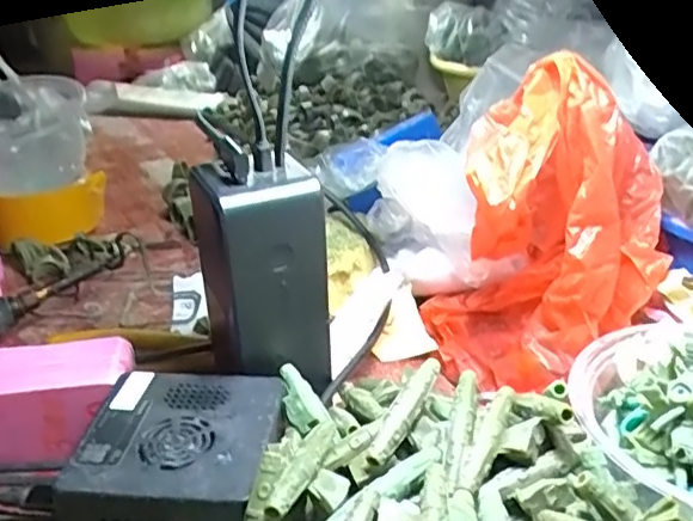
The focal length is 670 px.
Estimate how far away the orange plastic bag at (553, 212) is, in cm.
34.2
